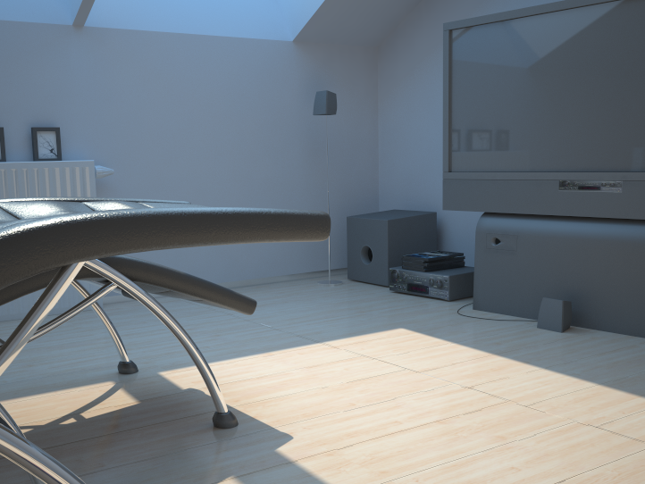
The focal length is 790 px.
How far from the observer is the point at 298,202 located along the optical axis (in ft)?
16.7

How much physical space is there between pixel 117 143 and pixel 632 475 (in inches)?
129

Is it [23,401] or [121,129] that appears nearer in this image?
[23,401]

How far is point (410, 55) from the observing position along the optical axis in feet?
16.8

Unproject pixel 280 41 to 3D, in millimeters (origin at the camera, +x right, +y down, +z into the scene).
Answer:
(-263, -1234, 4931)

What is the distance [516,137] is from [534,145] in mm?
107

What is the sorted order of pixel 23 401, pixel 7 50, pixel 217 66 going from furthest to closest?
pixel 217 66 → pixel 7 50 → pixel 23 401

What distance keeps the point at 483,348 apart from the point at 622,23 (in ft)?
4.87

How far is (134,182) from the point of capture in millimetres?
4438

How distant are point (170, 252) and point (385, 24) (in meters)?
2.01

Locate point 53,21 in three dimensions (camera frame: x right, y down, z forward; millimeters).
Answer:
(-1400, -1143, 4126)

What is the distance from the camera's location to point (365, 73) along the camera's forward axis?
5337mm

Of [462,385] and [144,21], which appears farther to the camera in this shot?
[144,21]

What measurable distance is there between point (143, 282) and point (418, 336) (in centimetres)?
159

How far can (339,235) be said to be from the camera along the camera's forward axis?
531 cm

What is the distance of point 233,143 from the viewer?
15.7ft

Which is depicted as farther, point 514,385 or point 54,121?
point 54,121

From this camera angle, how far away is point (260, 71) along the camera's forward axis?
16.0 feet

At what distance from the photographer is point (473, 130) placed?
4.02 meters

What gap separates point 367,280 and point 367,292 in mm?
301

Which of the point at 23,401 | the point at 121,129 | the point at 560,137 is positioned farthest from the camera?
the point at 121,129

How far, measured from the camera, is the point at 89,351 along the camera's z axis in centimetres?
329

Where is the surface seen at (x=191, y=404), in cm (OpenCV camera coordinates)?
(-43, 53, 255)
